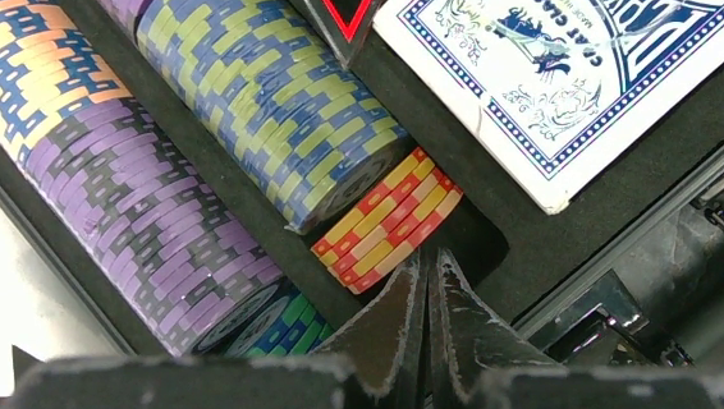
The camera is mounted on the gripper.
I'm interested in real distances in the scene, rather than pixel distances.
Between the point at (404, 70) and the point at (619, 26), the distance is 52 mm.
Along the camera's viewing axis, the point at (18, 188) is 181 mm out.
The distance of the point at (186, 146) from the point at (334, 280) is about 57 mm.
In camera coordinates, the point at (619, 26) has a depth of 117 mm.
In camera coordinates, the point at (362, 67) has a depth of 143 mm.
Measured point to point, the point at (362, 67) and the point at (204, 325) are 77 mm apart.
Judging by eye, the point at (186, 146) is 162 mm from the camera.
